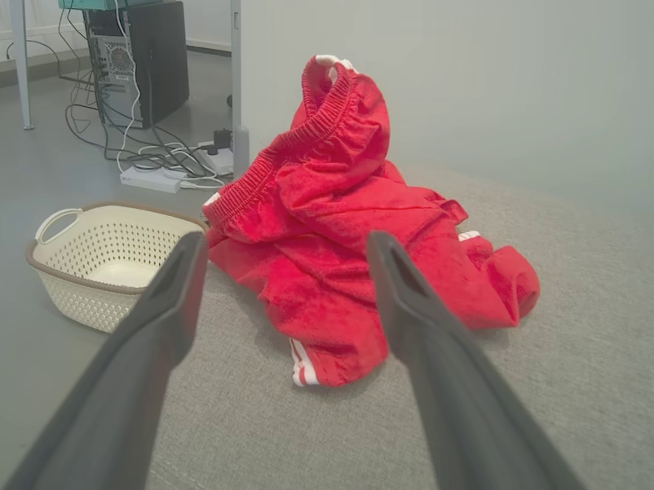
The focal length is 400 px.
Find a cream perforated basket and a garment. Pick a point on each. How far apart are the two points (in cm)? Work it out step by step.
Cream perforated basket: pixel (99, 258), depth ≈ 86.5 cm
Garment: pixel (320, 191), depth ≈ 27.3 cm
Difference across the image ≈ 46.1 cm
Depth difference = 86.5 − 27.3 = 59.2 cm
Total distance = √(difference across the image² + depth difference²) = √(46.1² + 59.2²) = 75.0 cm
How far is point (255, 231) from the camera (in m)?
0.29
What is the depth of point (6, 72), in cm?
186.1
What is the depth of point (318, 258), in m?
0.27
